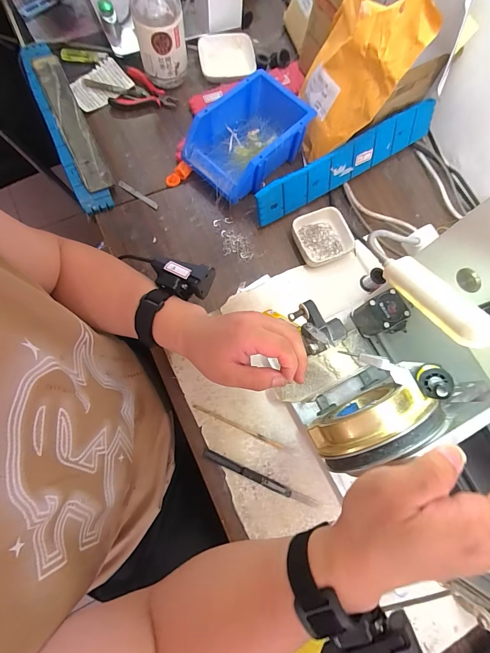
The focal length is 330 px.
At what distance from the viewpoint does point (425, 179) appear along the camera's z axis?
61.1 centimetres

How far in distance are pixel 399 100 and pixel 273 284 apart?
14.24 inches

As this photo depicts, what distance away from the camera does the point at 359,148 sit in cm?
53.4

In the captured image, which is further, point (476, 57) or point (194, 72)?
point (194, 72)

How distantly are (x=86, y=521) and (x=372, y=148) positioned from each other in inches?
26.02

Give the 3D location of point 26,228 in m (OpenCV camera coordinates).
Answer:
(-0.238, -0.107, 0.361)

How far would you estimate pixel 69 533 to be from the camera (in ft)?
1.062

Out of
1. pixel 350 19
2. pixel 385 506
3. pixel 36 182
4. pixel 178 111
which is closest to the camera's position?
pixel 385 506

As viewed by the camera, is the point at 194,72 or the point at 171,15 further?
the point at 194,72

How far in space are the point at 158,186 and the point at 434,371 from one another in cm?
48.4

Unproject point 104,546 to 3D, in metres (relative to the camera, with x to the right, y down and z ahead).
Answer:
(-0.161, 0.252, 0.380)

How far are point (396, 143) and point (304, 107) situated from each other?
18.0 centimetres

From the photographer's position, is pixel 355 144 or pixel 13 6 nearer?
pixel 355 144

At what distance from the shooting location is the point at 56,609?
273 millimetres

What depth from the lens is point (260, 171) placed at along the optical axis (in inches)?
19.74

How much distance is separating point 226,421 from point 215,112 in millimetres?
479

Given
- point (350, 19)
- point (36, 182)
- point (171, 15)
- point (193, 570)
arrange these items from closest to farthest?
point (193, 570), point (350, 19), point (171, 15), point (36, 182)

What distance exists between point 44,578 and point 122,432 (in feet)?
0.527

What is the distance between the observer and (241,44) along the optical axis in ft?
2.092

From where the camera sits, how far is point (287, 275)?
1.691ft

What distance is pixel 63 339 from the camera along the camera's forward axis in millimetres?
359

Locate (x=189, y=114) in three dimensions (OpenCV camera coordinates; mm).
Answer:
(-100, -382, 596)

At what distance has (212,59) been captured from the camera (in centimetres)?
64.4
